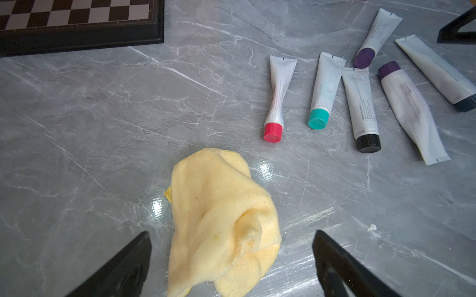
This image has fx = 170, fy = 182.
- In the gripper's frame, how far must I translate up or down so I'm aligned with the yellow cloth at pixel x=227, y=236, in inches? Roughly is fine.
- Down 3 in
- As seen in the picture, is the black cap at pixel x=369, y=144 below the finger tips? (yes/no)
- No
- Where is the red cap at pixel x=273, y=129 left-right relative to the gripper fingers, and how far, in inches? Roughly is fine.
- Right 2 in
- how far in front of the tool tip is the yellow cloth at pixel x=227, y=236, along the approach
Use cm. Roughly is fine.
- About 6 cm
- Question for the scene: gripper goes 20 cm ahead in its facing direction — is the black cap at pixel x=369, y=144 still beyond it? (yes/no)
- No
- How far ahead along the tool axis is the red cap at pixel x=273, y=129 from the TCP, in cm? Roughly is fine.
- About 17 cm
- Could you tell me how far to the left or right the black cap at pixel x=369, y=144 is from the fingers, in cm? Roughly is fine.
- Right 21 cm
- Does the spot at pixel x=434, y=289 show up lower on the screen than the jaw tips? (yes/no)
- Yes
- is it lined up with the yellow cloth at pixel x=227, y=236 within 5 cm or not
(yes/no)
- No
